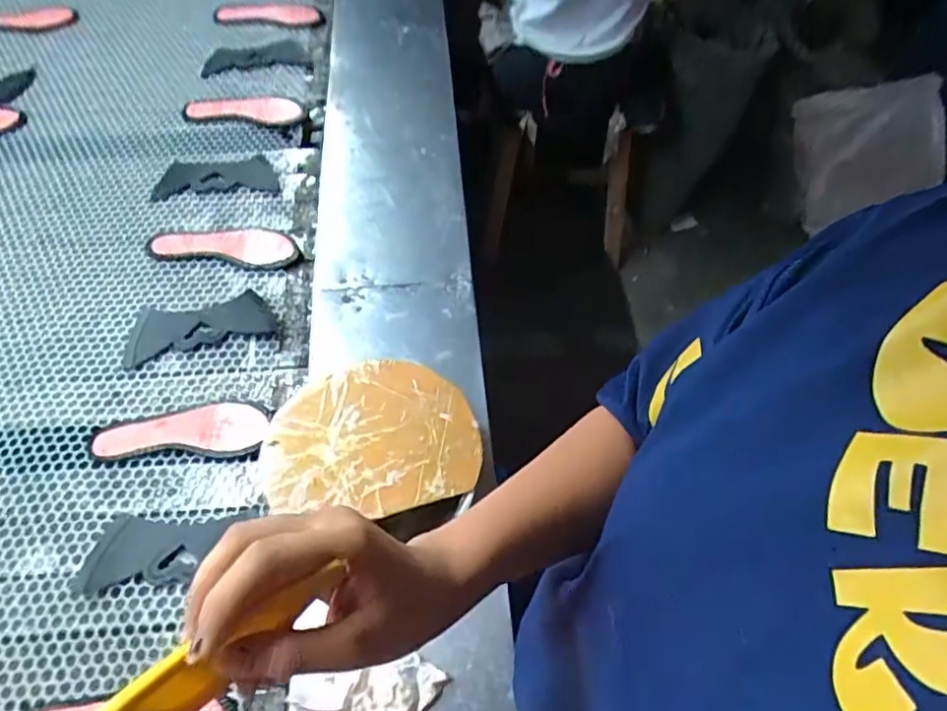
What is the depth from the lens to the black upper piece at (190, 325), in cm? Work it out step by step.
Edge pixels: (124, 352), (275, 315)
True size parallel to the image plane ≈ 22.8 cm
Size in the image = √((275 − 124)² + (352 − 315)²) = 155 px
Focal length ≈ 580 px
Distance from the camera = focal length × true size ÷ size in the image = 580 × 22.8 ÷ 155 = 85.3 cm
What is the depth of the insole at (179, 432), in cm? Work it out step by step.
Edge pixels: (94, 434), (267, 430)
True size parallel to the image plane ≈ 22.6 cm
Size in the image = √((267 − 94)² + (434 − 430)²) = 173 px
Distance from the camera = focal length × true size ÷ size in the image = 580 × 22.6 ÷ 173 = 75.8 cm
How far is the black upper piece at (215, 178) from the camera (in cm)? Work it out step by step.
Edge pixels: (153, 188), (279, 179)
True size parallel to the image plane ≈ 22.2 cm
Size in the image = √((279 − 153)² + (188 − 179)²) = 126 px
Distance from the camera = focal length × true size ÷ size in the image = 580 × 22.2 ÷ 126 = 102.2 cm
